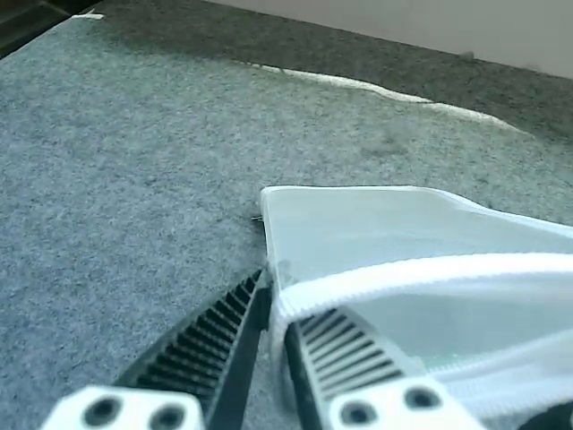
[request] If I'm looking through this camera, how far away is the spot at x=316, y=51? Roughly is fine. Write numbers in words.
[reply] four hundred twenty-nine millimetres
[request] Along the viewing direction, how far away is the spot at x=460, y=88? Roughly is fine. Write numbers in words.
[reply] three hundred ninety-one millimetres
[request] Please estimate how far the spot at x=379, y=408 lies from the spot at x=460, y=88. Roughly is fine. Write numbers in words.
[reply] three hundred eighty-five millimetres
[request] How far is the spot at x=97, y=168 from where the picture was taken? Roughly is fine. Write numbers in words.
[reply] three hundred twenty-four millimetres
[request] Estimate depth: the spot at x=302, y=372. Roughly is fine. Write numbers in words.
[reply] ninety millimetres
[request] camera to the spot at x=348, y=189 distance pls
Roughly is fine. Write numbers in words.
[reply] two hundred ninety-four millimetres
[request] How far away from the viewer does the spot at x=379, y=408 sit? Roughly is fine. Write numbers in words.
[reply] seventy-two millimetres
